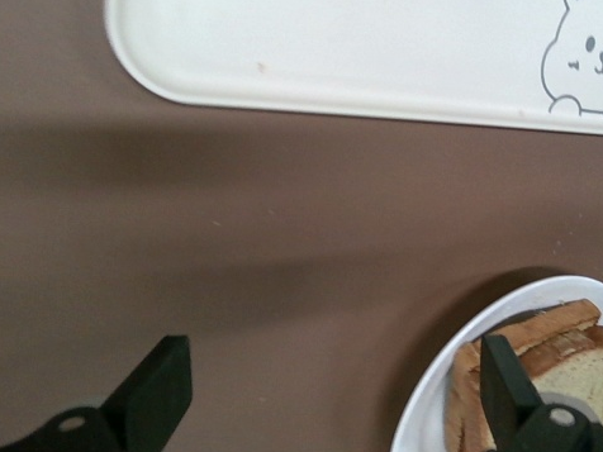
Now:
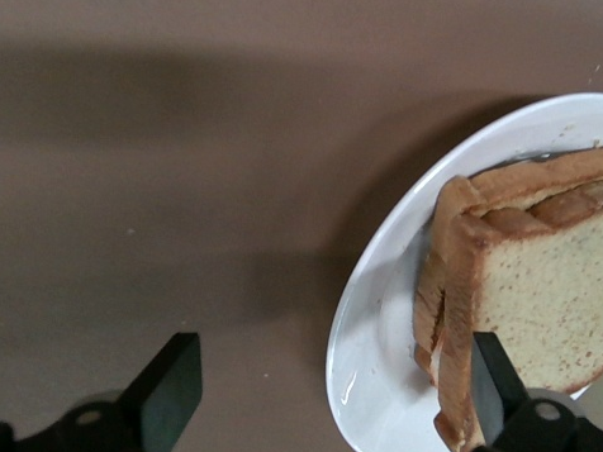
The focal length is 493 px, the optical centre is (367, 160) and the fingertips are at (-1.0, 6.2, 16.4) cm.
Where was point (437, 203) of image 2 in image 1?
[454, 361]
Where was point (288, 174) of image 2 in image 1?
[355, 348]
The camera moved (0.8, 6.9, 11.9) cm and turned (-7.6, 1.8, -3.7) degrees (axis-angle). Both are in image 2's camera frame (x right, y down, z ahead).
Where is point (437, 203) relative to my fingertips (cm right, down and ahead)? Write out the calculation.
In image 1: (454, 361)
Lens distortion: small
With the camera's turn undone = (454, 361) rotated by (7.6, -1.8, 3.7) degrees = (424, 292)
Shift in y = 292 - 203 = 89 px
Pixels from centre = 292 - 160 = 132 px
Depth = (focal length * move down - pixels from centre * move ahead) / shift = (493 * 6.9 - 132 * 11.9) / 89 = (3401.7 - 1570.8) / 89 = 1830.9 / 89 = 20.6 cm
Right of the camera = (x - centre x) * depth / focal length = (437 - 367) * 20.6 / 493 = 2.9 cm
Down from the camera = (y - centre y) * depth / focal length = (203 - 160) * 20.6 / 493 = 1.8 cm
Offset = (right, down, depth) - fingertips = (2.9, 1.8, 20.6) - (-1.0, 6.2, 16.4) = (3.9, -4.4, 4.2) cm
If I closed now, would that point be between the fingertips? no
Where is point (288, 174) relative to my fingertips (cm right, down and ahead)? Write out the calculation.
In image 1: (355, 348)
Lens distortion: small
With the camera's turn undone = (355, 348) rotated by (7.6, -1.8, 3.7) degrees = (331, 275)
Shift in y = 275 - 174 = 101 px
Pixels from centre = 275 - 160 = 115 px
Depth = (focal length * move down - pixels from centre * move ahead) / shift = (493 * 6.9 - 115 * 11.9) / 101 = (3401.7 - 1368.5) / 101 = 2033.2 / 101 = 20.1 cm
Right of the camera = (x - centre x) * depth / focal length = (288 - 367) * 20.1 / 493 = -3.2 cm
Down from the camera = (y - centre y) * depth / focal length = (174 - 160) * 20.1 / 493 = 0.6 cm
Offset = (right, down, depth) - fingertips = (-3.2, 0.6, 20.1) - (-1.0, 6.2, 16.4) = (-2.2, -5.6, 3.7) cm
If I closed now, would that point be between the fingertips? no
